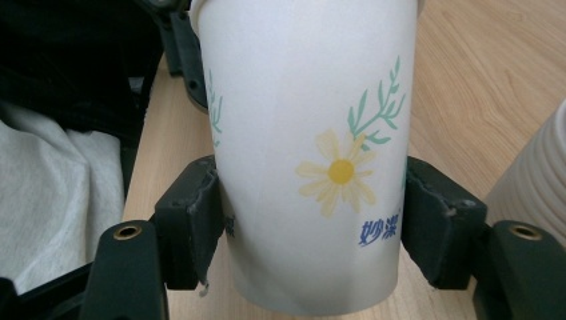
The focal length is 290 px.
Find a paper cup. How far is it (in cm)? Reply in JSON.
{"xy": [307, 60], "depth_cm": 6.2}
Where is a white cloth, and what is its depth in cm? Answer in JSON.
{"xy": [62, 187], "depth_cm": 25.1}
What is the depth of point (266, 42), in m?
0.06
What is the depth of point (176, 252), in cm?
6.8
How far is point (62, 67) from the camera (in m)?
0.31
